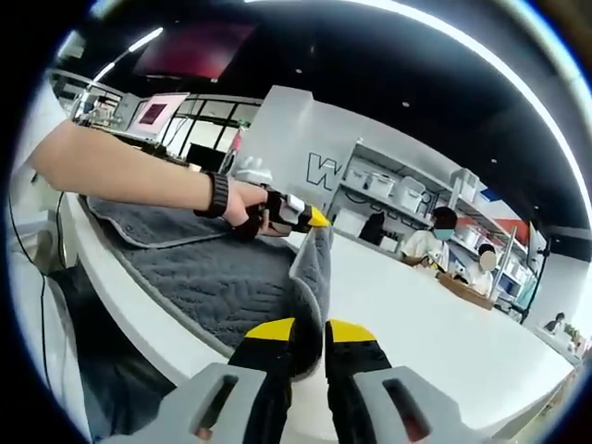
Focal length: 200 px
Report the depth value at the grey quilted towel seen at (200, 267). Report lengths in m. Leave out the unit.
0.18
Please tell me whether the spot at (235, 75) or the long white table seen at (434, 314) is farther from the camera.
spot at (235, 75)
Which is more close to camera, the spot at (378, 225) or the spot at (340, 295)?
spot at (340, 295)
